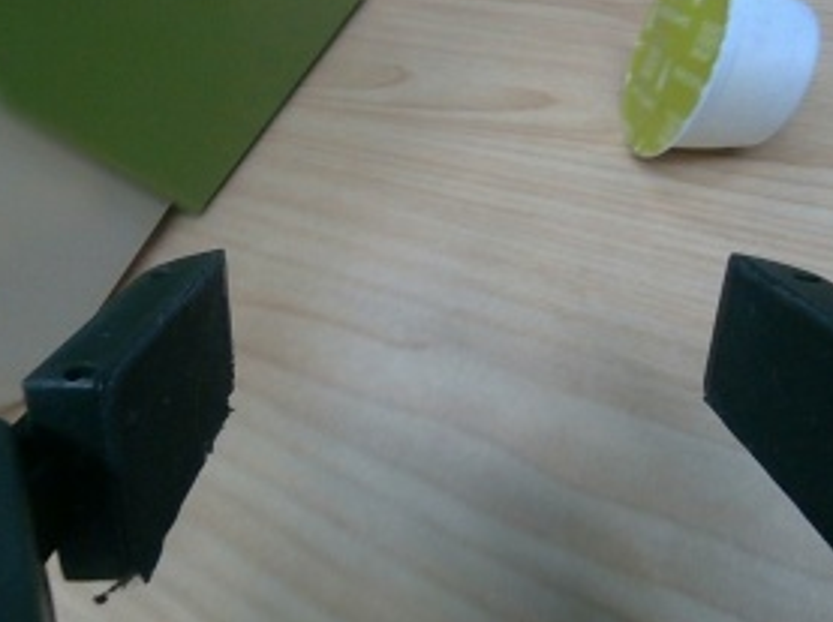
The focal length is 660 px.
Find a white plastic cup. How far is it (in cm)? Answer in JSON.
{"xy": [726, 46], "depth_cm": 14.7}
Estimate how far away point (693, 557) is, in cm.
11.9
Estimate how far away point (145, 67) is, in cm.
15.8
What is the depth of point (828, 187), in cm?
16.7
